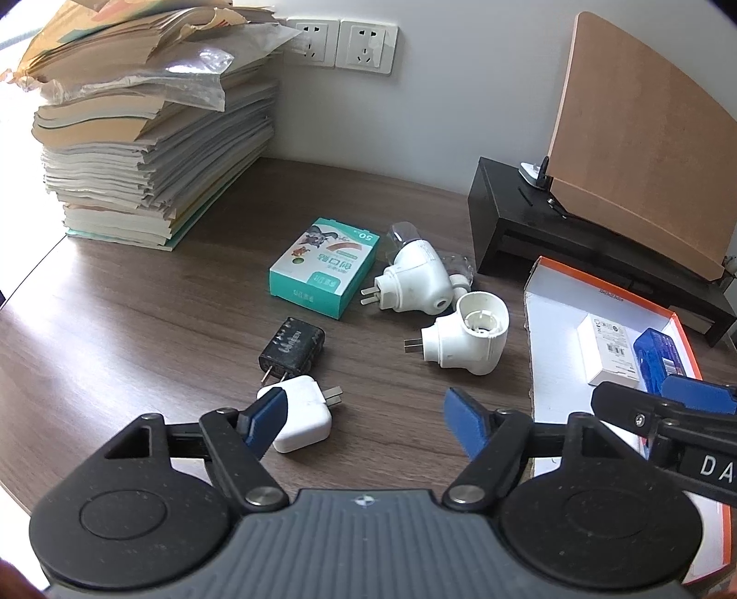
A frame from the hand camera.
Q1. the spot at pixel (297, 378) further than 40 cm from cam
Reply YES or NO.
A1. NO.

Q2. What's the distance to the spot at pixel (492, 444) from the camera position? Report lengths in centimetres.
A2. Roughly 8.1 cm.

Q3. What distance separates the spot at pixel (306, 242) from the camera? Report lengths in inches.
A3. Roughly 12.7 in.

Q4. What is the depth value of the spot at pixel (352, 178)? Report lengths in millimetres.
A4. Roughly 507 mm.

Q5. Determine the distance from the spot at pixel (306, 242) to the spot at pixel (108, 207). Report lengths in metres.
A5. Roughly 0.247 m.

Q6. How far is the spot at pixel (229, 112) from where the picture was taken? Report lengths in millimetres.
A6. Roughly 351 mm.

